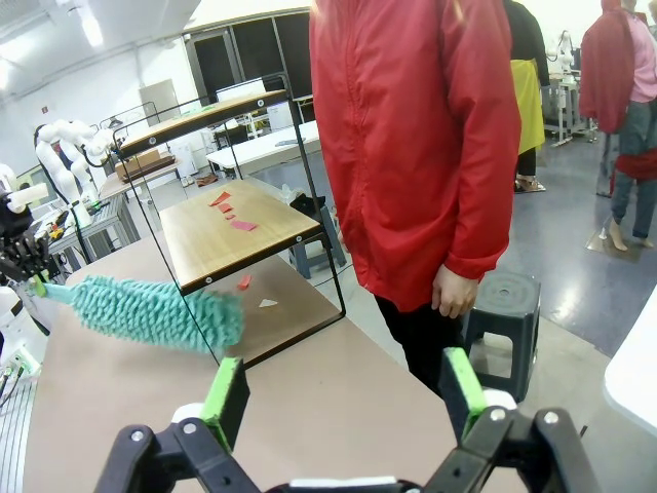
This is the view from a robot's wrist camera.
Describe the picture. A wrist or gripper camera view shows a teal duster beside a small tiered rack with scraps on it, a person in a red jacket standing close by, and robot arms and mannequins in the room behind.
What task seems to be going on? A robot seems to be dusting scraps off a small shelf with a fluffy duster.
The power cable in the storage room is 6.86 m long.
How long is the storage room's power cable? 6.86 m
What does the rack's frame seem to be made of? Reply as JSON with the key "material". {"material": "metal"}
I'd like the distance from the camera to the shelf seen at (223, 219). (in millimetres) 597 millimeters
